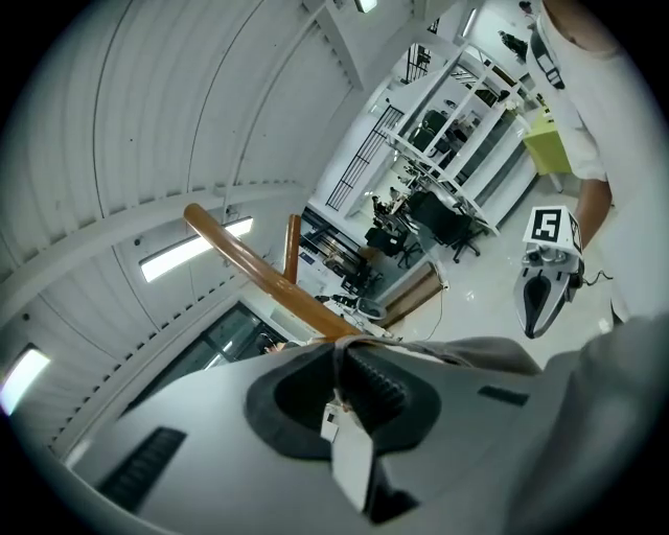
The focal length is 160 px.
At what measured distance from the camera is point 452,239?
1.833 metres

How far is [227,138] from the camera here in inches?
37.05

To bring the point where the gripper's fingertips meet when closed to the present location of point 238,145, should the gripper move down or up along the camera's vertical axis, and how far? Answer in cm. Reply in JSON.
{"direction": "up", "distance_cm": 113.8}

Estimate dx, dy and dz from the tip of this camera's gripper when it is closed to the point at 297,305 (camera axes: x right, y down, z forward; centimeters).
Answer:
(-5.3, -0.7, 7.1)

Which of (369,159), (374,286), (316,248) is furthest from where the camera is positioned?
(369,159)

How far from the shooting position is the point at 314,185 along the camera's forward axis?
2.728 metres

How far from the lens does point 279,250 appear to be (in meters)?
3.417

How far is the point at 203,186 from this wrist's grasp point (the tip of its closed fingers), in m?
1.692

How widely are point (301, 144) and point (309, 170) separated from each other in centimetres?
62.5

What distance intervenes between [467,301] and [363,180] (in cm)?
731.2

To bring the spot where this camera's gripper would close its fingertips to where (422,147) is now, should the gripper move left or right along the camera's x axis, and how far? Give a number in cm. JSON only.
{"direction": "right", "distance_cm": 102.6}

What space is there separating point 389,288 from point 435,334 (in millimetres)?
1658

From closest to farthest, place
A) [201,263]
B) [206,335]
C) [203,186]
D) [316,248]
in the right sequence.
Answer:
[203,186]
[201,263]
[206,335]
[316,248]

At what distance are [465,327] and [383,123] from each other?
8142 millimetres

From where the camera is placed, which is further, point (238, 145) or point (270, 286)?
point (238, 145)

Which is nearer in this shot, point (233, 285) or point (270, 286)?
point (270, 286)

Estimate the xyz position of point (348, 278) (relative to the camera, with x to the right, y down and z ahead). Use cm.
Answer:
(36.0, 31.8, 424.9)

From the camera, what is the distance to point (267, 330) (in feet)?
8.952

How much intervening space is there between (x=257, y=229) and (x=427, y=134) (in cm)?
275.2

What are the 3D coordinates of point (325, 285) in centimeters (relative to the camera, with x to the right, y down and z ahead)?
(-22.4, 43.8, 359.3)

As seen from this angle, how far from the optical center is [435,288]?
203.6 centimetres

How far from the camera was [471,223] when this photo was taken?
1.870 meters

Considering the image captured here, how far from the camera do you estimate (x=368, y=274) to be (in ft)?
13.068

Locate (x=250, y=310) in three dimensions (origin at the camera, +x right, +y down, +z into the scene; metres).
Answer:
(-1.639, 0.853, 2.771)

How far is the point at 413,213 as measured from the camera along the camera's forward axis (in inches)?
84.89

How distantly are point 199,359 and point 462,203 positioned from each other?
452.1 cm
